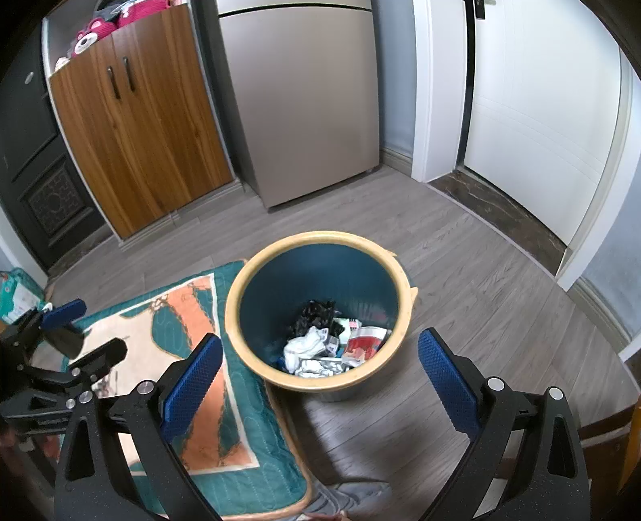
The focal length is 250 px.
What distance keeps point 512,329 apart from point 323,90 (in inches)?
37.11

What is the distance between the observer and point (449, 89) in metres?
0.730

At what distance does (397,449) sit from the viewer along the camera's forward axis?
37.1cm

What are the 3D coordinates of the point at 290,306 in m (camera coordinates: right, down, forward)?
(-0.060, 0.092, 0.494)

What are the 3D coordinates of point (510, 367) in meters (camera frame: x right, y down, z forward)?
(0.467, 0.258, 0.433)

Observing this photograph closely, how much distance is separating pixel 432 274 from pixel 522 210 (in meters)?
0.657

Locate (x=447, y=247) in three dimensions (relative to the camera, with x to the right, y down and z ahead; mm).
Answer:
(407, -43, 724)

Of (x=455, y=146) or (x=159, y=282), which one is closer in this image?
(x=159, y=282)

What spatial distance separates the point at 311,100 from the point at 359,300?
675mm

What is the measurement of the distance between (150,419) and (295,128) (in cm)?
86.7

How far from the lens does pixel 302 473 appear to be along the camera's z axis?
224 millimetres

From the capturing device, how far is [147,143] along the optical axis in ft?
2.270

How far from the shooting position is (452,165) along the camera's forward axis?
1046 mm

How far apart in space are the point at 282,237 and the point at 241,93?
1.645 ft

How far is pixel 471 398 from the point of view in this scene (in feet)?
0.203

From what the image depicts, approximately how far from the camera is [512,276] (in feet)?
2.000

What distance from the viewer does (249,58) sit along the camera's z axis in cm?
53.1

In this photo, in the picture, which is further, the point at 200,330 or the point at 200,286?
the point at 200,286

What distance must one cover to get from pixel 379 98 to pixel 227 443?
48.09 inches

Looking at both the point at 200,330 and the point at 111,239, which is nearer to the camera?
the point at 200,330

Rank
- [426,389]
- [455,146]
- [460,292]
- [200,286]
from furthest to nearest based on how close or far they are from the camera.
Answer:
[455,146]
[460,292]
[426,389]
[200,286]

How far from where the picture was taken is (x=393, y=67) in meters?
0.745

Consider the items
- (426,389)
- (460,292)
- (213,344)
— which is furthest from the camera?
(460,292)
